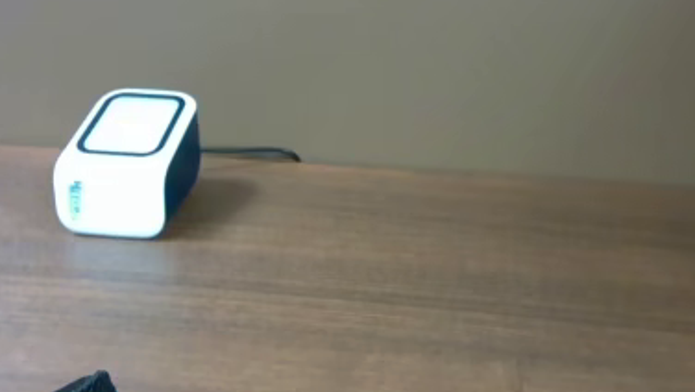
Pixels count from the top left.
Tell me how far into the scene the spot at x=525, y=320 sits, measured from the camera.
about 0.41 metres
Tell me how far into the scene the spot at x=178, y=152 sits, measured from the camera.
about 0.51 metres
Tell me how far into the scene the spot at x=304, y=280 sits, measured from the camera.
about 0.45 metres
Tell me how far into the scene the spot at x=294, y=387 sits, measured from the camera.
about 0.35 metres
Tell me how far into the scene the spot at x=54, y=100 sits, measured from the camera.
about 0.67 metres
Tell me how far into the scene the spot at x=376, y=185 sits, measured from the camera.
about 0.61 metres
